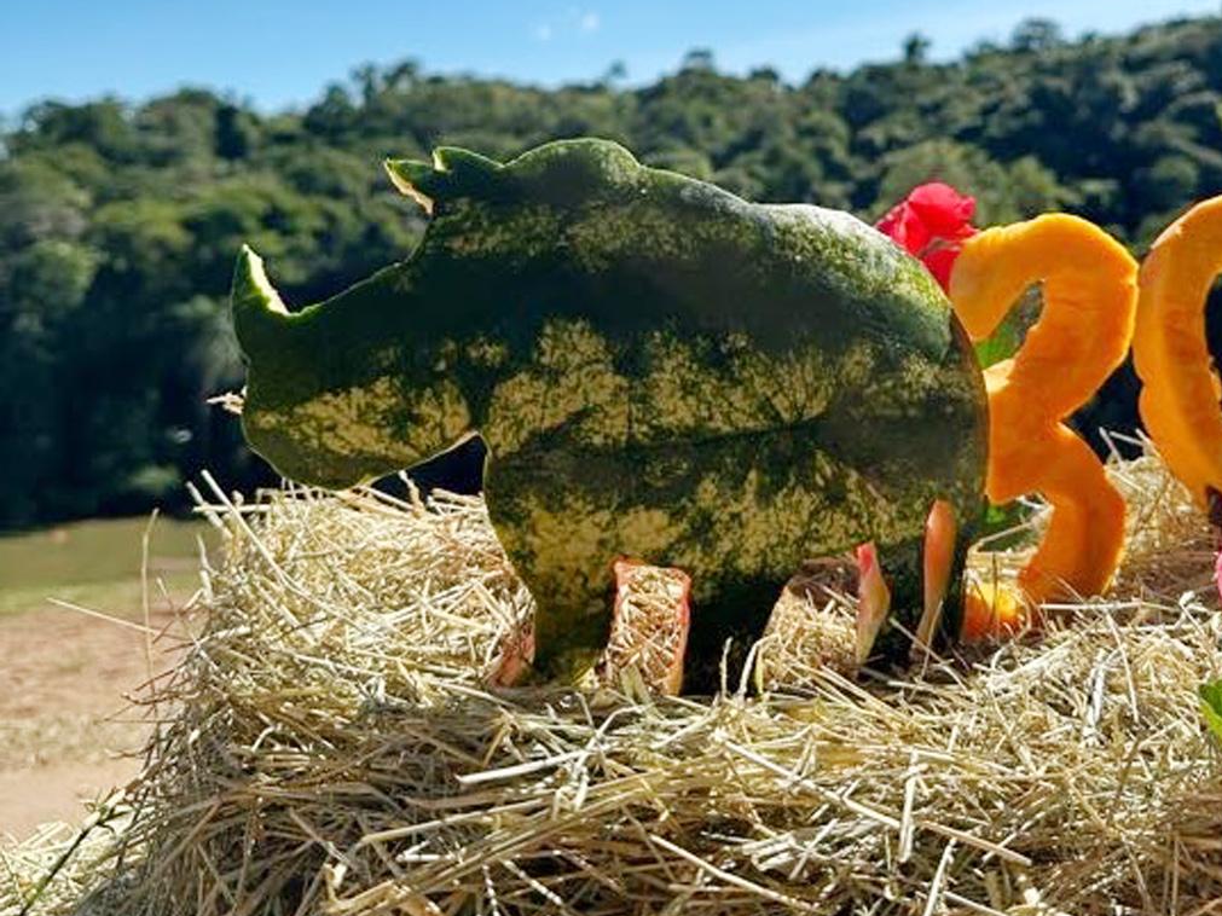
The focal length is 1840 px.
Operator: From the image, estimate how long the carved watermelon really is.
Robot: ~11.6 inches
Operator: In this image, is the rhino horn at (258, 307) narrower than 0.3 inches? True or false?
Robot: false
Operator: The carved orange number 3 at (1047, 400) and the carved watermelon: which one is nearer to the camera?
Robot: the carved watermelon
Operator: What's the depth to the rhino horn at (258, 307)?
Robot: ~28.0 inches
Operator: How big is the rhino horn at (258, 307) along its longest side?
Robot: ~1.6 inches
